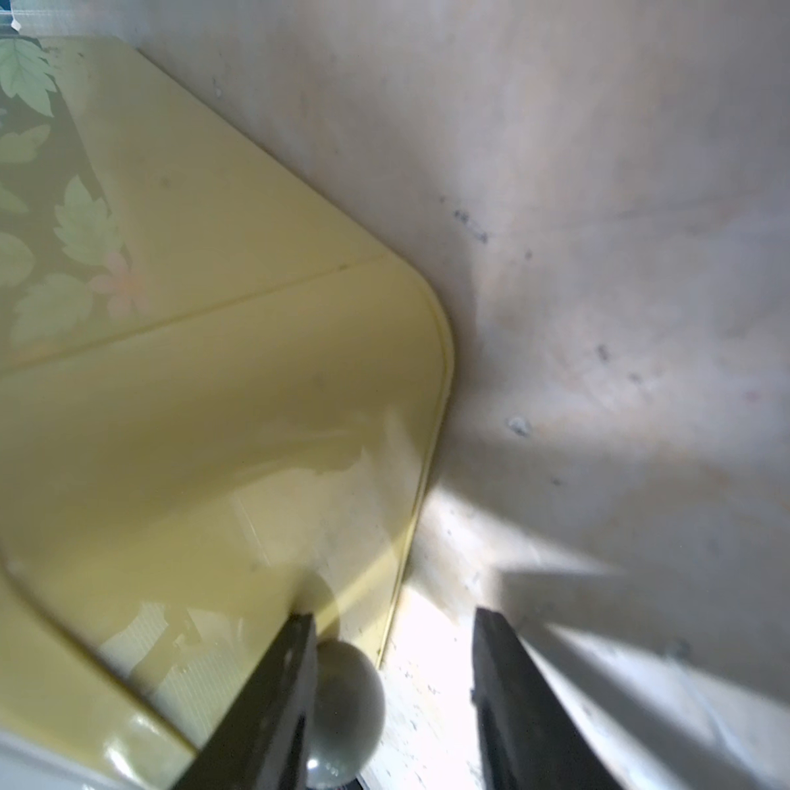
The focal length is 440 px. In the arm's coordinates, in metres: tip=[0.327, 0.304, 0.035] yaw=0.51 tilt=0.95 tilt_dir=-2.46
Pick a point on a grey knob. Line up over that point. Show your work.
Grey knob: at (348, 698)
Going straight down, the gripper lands at: (463, 576)
Offset right in the picture: about 0.001 m
Offset up in the picture: about -0.013 m
Picture right, in the arm's axes = (cos(yaw), sin(yaw)) = (cos(0.51), sin(0.51)) = (0.873, 0.488)
Picture up, in the arm's axes = (-sin(yaw), cos(yaw)) = (-0.488, 0.873)
Move = offset right * picture right + offset up * picture up = 0.001 * (0.873, 0.488) + (-0.013) * (-0.488, 0.873) = (0.007, -0.011) m
Target = tip + move = (0.327, 0.304) + (0.007, -0.011) = (0.334, 0.293) m
Length of the move = sqrt(0.007^2 + (-0.011)^2) = 0.013 m
Lined up already (within 0.02 m)? 0.013 < 0.02, so yes
